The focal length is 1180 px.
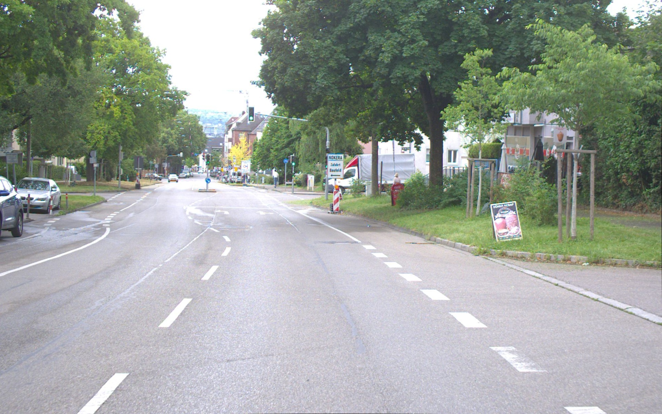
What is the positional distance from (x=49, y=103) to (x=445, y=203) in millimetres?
20712

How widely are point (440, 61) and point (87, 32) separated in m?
12.2

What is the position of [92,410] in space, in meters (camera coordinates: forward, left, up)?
(8.17, 1.63, -1.42)

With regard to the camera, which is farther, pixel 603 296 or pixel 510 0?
pixel 510 0

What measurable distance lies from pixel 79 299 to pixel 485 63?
22067mm

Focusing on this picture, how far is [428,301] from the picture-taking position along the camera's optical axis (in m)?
15.5

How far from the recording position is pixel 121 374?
31.5 feet

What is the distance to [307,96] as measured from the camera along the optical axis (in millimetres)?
50967

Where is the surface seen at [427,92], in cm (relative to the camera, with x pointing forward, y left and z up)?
(4979, -413, 460)

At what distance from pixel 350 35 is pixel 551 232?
18743mm

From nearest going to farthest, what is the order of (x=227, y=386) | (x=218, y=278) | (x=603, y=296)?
(x=227, y=386) → (x=603, y=296) → (x=218, y=278)

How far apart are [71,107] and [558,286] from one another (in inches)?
1619

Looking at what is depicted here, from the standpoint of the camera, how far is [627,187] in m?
38.8

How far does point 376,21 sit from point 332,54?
3303 millimetres

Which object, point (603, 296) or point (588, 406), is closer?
point (588, 406)

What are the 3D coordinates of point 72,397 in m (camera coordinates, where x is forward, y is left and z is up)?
(8.53, 1.85, -1.39)

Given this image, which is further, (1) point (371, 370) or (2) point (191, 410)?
(1) point (371, 370)

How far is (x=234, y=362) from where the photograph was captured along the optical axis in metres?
10.3

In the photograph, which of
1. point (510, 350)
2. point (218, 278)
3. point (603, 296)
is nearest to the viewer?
point (510, 350)

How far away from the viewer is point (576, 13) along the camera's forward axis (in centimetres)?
4162

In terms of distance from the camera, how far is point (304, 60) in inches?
1685

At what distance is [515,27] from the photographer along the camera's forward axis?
42.9 metres

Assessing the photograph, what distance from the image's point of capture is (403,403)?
27.7 feet
